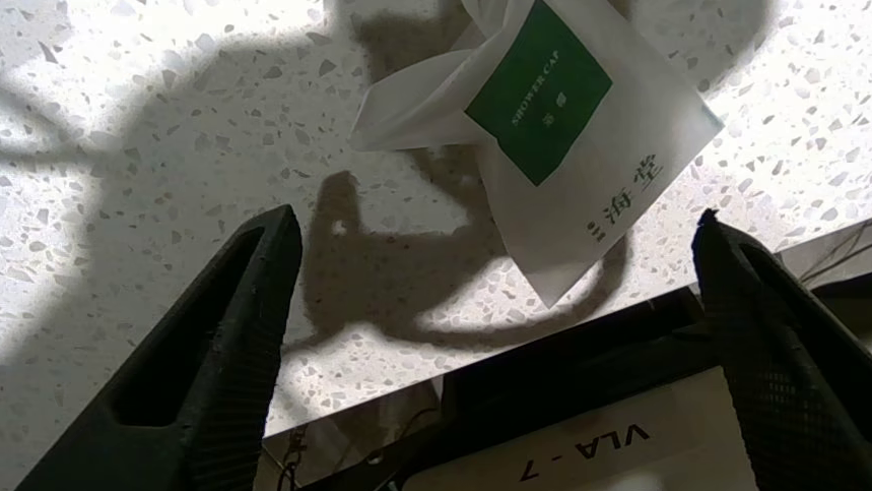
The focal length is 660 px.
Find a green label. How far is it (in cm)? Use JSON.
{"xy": [541, 94], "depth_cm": 13.6}
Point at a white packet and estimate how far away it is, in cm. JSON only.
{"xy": [587, 124], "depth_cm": 14.6}
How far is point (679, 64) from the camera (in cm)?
16.6
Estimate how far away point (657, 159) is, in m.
0.164
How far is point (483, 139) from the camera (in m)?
0.137
